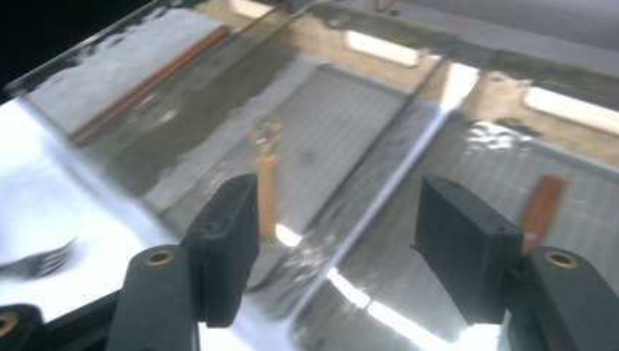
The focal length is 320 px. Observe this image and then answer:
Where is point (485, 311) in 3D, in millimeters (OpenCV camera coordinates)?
(41, 31, 73)

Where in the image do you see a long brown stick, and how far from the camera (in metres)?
(152, 80), 0.405 metres

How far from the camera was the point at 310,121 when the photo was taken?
33.2 centimetres

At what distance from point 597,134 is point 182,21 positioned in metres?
0.458

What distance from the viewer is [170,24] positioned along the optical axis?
0.405 m

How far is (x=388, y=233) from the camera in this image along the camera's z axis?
25.2cm

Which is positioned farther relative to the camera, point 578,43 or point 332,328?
point 578,43

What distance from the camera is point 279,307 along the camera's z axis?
0.674 ft

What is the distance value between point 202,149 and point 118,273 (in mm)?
126

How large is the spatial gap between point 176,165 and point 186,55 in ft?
0.660

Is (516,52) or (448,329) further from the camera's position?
(516,52)

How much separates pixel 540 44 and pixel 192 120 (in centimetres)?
39.8

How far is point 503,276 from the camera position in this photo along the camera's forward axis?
7.0cm

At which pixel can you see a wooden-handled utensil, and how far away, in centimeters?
[266, 182], 28.7 centimeters

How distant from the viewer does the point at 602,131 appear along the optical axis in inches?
9.67

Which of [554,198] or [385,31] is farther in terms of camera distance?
[385,31]

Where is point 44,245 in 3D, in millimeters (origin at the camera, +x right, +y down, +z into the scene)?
(-238, 63, 286)

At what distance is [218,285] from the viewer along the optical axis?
69 mm

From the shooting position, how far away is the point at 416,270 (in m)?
0.233
